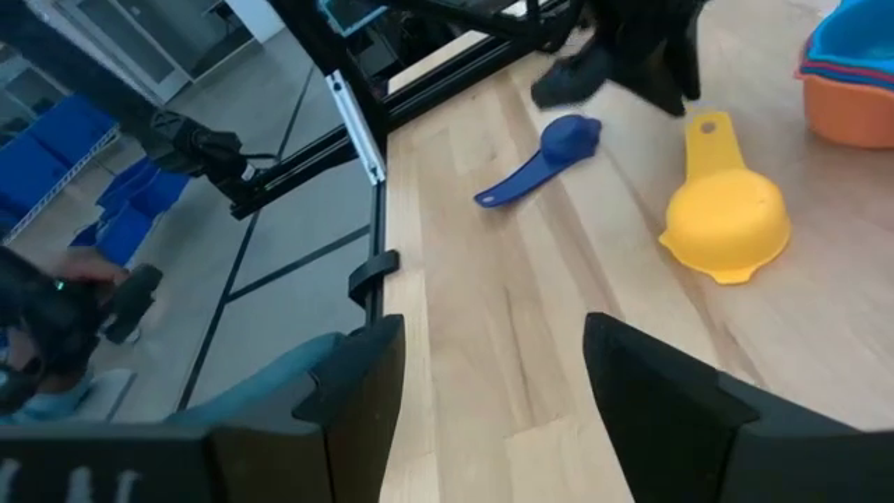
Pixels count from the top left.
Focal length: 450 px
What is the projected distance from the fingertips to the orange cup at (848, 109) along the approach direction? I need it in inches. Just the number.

6.6

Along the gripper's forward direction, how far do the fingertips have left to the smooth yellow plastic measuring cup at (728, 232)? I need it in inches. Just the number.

5.3

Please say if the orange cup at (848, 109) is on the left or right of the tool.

right

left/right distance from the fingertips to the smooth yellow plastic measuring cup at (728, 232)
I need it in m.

right: 0.139

